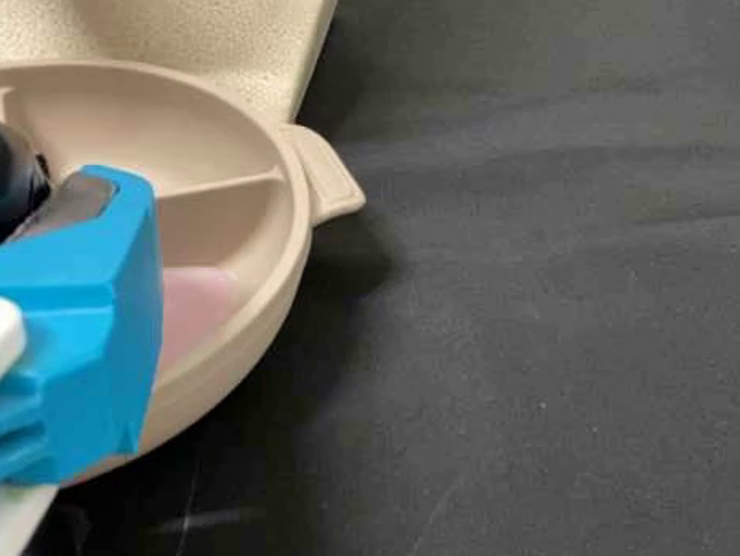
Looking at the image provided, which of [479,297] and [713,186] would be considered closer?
[479,297]

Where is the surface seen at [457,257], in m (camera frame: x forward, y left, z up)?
(0.260, -0.033, 0.008)

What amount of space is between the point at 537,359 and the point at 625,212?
8.9 cm

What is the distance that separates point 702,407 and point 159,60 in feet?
0.76

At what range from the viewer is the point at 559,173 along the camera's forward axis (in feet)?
0.97

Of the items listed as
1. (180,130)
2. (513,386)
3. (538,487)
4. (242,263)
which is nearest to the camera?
(538,487)

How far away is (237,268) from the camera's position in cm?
23.9

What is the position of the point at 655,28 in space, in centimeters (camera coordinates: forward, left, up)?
(39.2, -15.9, 13.9)

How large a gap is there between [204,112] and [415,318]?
10.7cm

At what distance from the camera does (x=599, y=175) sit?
0.29 metres

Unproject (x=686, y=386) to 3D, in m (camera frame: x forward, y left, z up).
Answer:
(0.216, -0.100, -0.034)

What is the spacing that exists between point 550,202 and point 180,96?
149 mm

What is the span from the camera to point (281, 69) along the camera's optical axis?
0.28 metres

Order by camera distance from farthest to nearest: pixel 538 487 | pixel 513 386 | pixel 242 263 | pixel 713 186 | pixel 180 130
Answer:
1. pixel 713 186
2. pixel 180 130
3. pixel 242 263
4. pixel 513 386
5. pixel 538 487

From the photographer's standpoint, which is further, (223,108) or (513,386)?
(223,108)

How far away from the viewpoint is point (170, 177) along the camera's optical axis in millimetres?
267

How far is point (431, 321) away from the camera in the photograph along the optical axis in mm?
237

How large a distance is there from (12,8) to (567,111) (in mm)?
240

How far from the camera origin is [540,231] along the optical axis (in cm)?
27.0

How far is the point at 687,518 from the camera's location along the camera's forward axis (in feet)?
0.61

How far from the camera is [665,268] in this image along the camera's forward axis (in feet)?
0.83

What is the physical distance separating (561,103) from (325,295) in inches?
6.61
